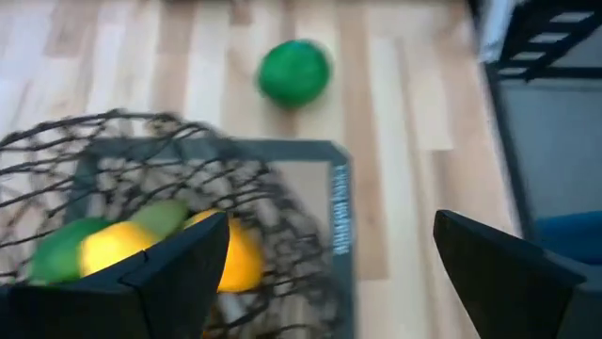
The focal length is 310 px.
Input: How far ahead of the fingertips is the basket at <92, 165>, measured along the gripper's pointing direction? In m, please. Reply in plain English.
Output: The basket lies ahead of the gripper tips, along the gripper axis, by 0.212 m.
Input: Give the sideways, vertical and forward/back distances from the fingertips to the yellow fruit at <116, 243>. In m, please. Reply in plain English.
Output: The TCP reaches the yellow fruit at <116, 243> after a tool-frame translation of 0.139 m left, 0.061 m down and 0.081 m forward.
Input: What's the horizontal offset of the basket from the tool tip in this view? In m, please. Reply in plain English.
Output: The side-to-side move that centers the gripper on the basket is 0.239 m left.
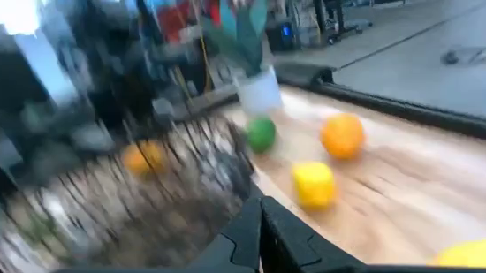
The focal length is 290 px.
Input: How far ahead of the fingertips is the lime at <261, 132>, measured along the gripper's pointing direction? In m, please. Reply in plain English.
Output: The lime at <261, 132> lies ahead of the gripper tips, along the gripper axis, by 0.358 m.
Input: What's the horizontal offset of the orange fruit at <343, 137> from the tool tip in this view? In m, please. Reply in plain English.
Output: The side-to-side move that centers the gripper on the orange fruit at <343, 137> is 0.133 m right.
